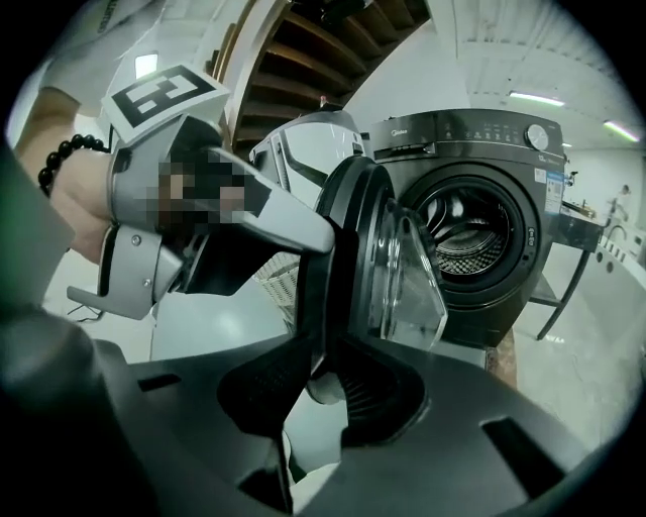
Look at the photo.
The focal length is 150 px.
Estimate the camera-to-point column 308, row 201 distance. approx. 76.8 centimetres
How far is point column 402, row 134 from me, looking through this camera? approx. 34.1 centimetres
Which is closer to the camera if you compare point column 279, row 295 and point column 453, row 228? point column 279, row 295
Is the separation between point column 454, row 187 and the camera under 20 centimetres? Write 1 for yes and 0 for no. 0
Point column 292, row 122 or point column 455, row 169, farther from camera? point column 292, row 122
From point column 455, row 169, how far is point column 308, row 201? approx. 64.4 centimetres
